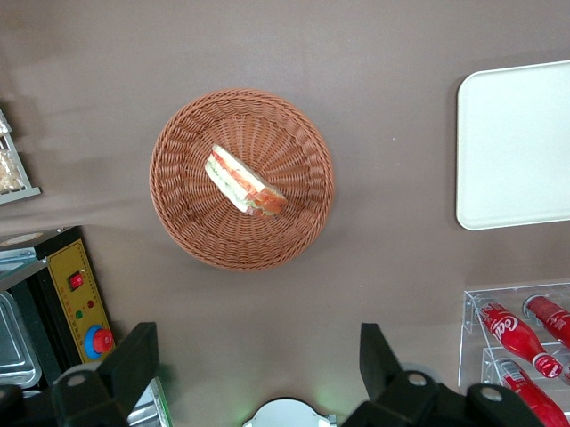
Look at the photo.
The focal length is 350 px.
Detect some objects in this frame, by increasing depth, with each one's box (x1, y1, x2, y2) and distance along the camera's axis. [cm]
wrapped sandwich: [205, 145, 287, 218]; 48.0 cm
black yellow machine: [0, 227, 114, 390]; 53.2 cm
red soda bottle: [473, 294, 562, 378]; 55.3 cm
brown wicker basket: [150, 89, 334, 271]; 56.9 cm
gray wire rack: [0, 111, 41, 205]; 57.0 cm
white rectangular tray: [456, 60, 570, 230]; 58.8 cm
clear plastic food package: [0, 149, 25, 194]; 58.9 cm
red soda bottle: [496, 359, 570, 427]; 59.1 cm
red soda bottle: [523, 295, 570, 348]; 63.2 cm
clear plastic container: [459, 284, 570, 417]; 68.6 cm

